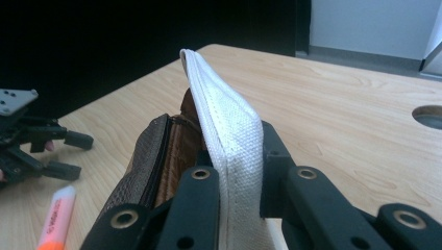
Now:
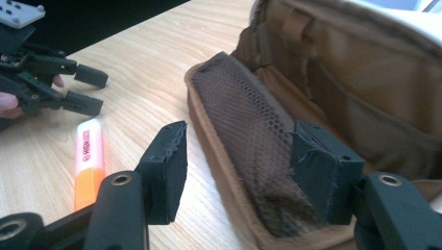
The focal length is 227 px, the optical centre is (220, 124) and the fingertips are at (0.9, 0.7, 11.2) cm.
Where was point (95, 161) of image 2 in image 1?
[56, 234]
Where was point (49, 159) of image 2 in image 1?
[25, 225]
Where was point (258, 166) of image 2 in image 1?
out of view
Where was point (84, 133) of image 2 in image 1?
[57, 202]
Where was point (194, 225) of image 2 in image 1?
out of view
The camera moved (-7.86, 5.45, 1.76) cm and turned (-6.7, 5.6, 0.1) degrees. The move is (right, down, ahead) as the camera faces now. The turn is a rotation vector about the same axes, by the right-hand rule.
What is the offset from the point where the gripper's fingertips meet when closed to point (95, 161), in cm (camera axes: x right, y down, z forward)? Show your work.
In image 1: (56, 234)
Lens distortion: small
With the camera's turn undone = (56, 234) rotated by (6.7, -5.6, -0.1) degrees = (29, 210)
Disparity in x = 29 - 95 = -66 px
Pixels from centre = 29 - 220 = -191 px
Depth = (focal length × move right - pixels from centre × move ahead) / disparity = (227 × (-7.86) - (-191) × 1.76) / (-66) = (-1784.22 - (-336.16)) / (-66) = -1448.06 / (-66) = 21.9 cm
Right of the camera = (x - centre x) × depth / focal length = (95 - 220) × 21.9 / 227 = -12.1 cm
Down from the camera = (y - centre y) × depth / focal length = (161 - 124) × 21.9 / 227 = 3.6 cm
Offset = (right, down, depth) - fingertips = (-12.1, 3.6, 21.9) - (0.9, 0.7, 11.2) = (-13.0, 2.9, 10.7) cm
If I closed now, would that point be between the fingertips? no
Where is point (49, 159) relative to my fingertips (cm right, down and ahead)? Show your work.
In image 1: (25, 225)
Lens distortion: small
With the camera's turn undone = (25, 225) rotated by (6.7, -5.6, -0.1) degrees = (-6, 203)
Disparity in x = -6 - 49 = -55 px
Pixels from centre = -6 - 220 = -226 px
Depth = (focal length × move right - pixels from centre × move ahead) / disparity = (227 × (-7.86) - (-226) × 1.76) / (-55) = (-1784.22 - (-397.76)) / (-55) = -1386.46 / (-55) = 25.2 cm
Right of the camera ≈ -19.2 cm
Down from the camera ≈ 3.9 cm
Offset = (right, down, depth) - fingertips = (-19.2, 3.9, 25.2) - (0.9, 0.7, 11.2) = (-20.1, 3.2, 14.0) cm
If I closed now, would that point be between the fingertips? no
